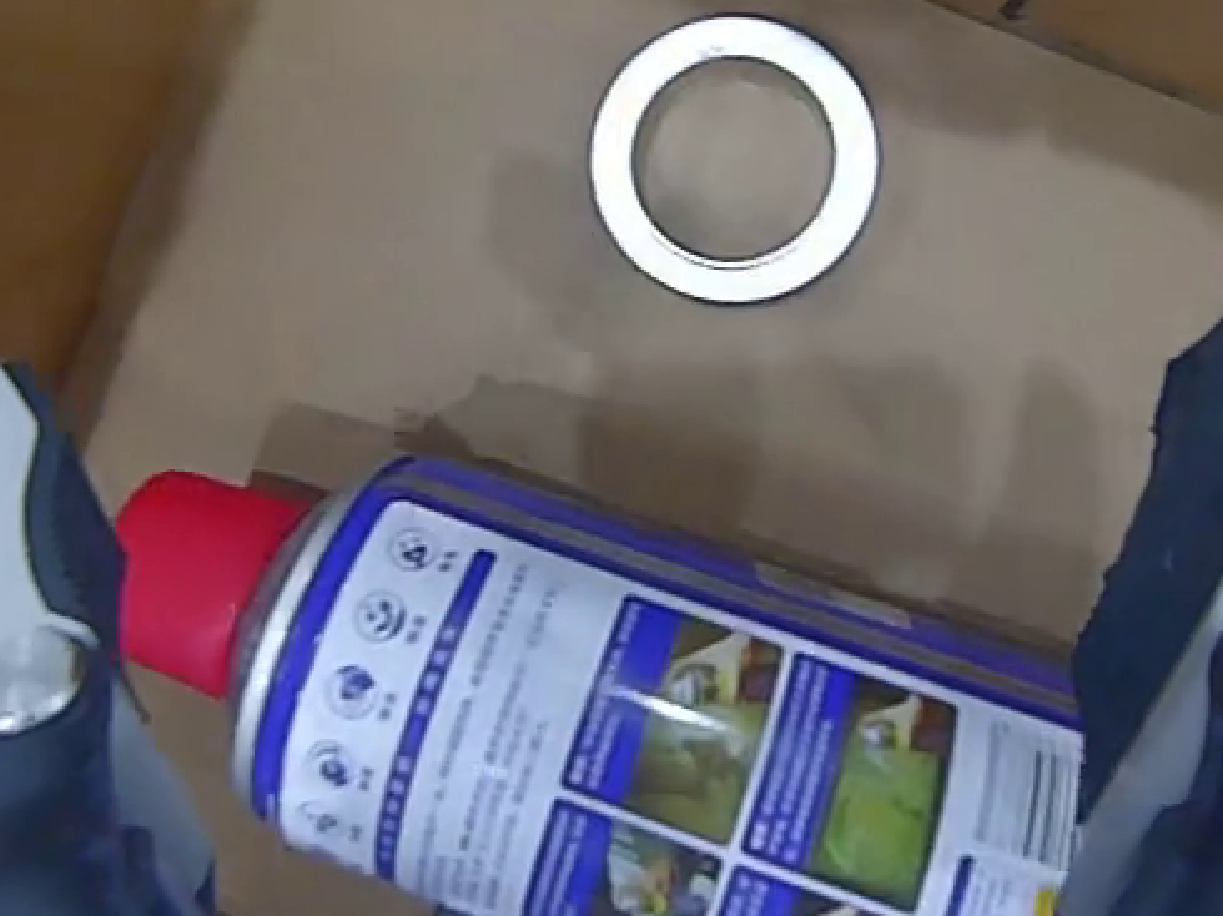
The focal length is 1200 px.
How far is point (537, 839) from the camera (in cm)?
16.0
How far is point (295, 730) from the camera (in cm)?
16.5
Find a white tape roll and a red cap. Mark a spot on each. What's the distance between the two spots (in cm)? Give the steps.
White tape roll: at (730, 36), depth ≈ 21.5 cm
Red cap: at (198, 540), depth ≈ 18.8 cm
Difference in the image plane ≈ 12.1 cm
Depth difference = 21.5 − 18.8 = 2.7 cm
Straight-line distance = √(difference in the image plane² + depth difference²) = √(12.1² + 2.7²) = 12.4 cm
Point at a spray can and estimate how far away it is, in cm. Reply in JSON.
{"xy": [797, 804], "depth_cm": 15.8}
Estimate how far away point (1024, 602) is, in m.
0.217
